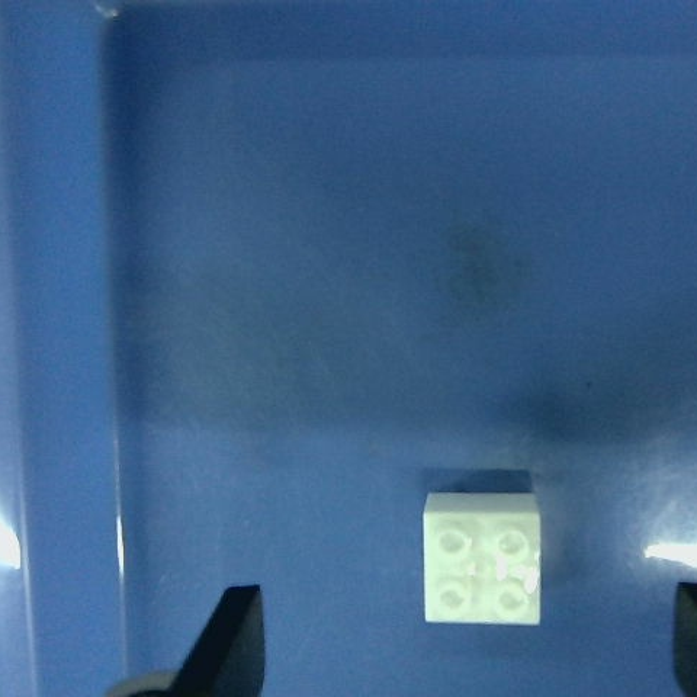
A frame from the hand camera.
<question>Does the white block at (481, 536) measure less than 1 cm from side to side? Write 1 for yes and 0 for no.</question>
<answer>0</answer>
<question>Work out how far the white block at (481, 536) is from the camera's viewpoint. Report lengths in centimeters. Roughly is fine. Number only.</question>
<answer>20</answer>
